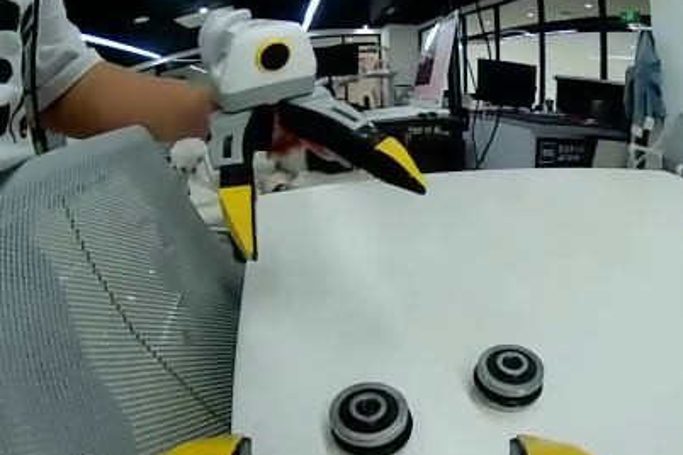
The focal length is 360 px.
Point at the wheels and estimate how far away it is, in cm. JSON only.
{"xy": [371, 418], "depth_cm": 17.6}
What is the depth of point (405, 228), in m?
0.45
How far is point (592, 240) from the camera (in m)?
0.40
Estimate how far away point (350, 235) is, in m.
0.44
